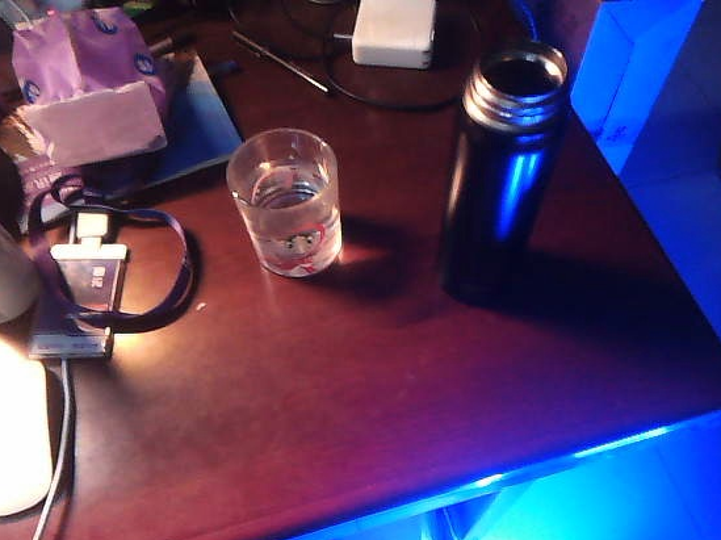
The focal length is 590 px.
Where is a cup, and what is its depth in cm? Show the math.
Position in the image: (283, 171)
Edge pixels: (265, 131), (322, 269)
Span in the image = sqrt((322 - 265)**2 + (269 - 131)**2) = 149 px
Physical span ~ 11.6 cm
Depth = focal length * physical span / span in the image = 590 * 11.6 / 149 = 45.9 cm
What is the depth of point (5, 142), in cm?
56.9
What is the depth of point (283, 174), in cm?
45.4
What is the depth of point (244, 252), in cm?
50.8
